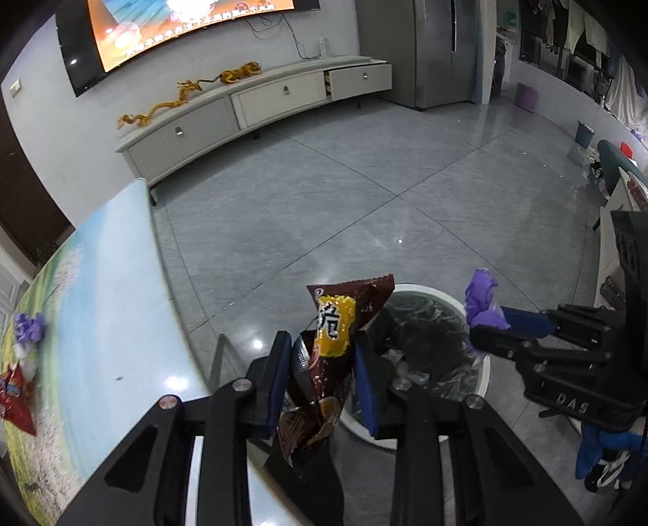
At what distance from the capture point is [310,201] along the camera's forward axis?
0.917m

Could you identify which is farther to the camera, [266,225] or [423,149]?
[423,149]

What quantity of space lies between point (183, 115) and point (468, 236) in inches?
52.93

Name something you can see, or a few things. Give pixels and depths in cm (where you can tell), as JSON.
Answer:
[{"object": "bin", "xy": [444, 298], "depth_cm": 34.9}, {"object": "bench", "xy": [105, 283]}, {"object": "brown snack wrapper", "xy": [324, 364], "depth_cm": 9.7}, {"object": "red wrapper", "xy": [16, 401]}]

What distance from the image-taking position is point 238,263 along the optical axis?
0.782 metres

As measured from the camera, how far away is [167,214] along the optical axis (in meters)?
1.020

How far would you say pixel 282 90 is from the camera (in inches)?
43.65

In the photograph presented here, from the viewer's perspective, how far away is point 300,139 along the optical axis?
1.252 meters

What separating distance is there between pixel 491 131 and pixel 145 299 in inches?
81.01

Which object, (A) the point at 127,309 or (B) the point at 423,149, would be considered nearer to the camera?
(A) the point at 127,309

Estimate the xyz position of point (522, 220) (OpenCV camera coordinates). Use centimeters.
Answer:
(83.5, -21.5, 76.1)

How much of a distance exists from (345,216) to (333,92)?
0.992 metres

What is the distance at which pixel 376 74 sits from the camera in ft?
4.153

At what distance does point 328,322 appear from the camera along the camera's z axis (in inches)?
4.01

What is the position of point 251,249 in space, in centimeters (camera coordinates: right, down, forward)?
(-23.1, -7.9, 80.9)

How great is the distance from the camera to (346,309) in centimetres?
10.5

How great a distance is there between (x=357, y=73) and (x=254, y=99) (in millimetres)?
695
